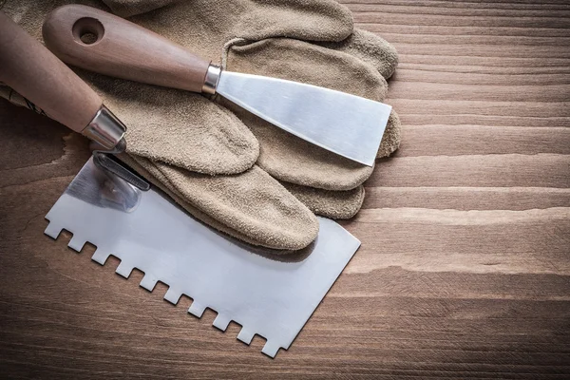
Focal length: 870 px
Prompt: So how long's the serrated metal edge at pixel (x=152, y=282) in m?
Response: 0.16 metres

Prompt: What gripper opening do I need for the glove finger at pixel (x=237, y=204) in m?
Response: 0.04 metres

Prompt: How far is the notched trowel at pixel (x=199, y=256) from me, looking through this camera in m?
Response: 0.52 metres

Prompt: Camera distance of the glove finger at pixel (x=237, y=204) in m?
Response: 0.51 metres

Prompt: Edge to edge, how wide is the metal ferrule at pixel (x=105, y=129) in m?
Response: 0.02 metres

